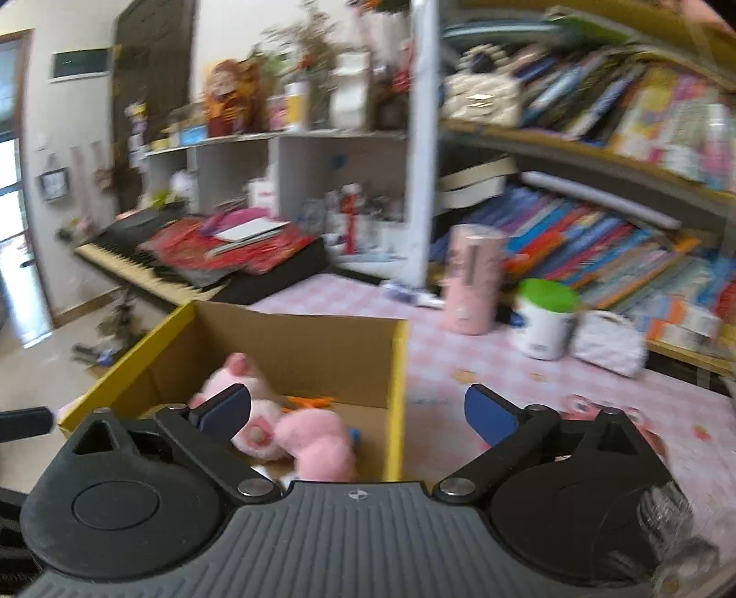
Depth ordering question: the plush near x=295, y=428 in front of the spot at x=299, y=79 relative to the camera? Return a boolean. true
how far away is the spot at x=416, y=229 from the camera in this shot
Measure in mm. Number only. 610
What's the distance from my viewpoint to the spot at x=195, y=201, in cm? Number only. 105.5
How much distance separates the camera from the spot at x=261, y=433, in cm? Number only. 28.0
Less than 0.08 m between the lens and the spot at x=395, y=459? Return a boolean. false
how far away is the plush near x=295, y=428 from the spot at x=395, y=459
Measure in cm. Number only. 11.4
